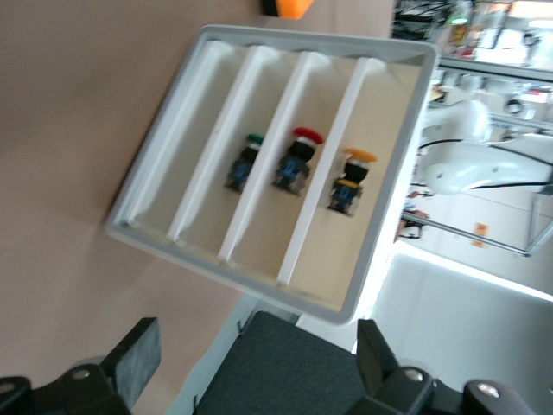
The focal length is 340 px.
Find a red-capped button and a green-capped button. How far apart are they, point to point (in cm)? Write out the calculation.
Red-capped button: at (296, 160), depth ≈ 39.6 cm
Green-capped button: at (244, 160), depth ≈ 43.4 cm
Offset in the image plane ≈ 6.5 cm
Depth offset = 43.4 − 39.6 = 3.8 cm
Distance = √(offset in the image plane² + depth offset²) = √(6.5² + 3.8²) = 7.5 cm
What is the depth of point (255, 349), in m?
1.035
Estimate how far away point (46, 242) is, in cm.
33.4
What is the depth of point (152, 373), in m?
0.143
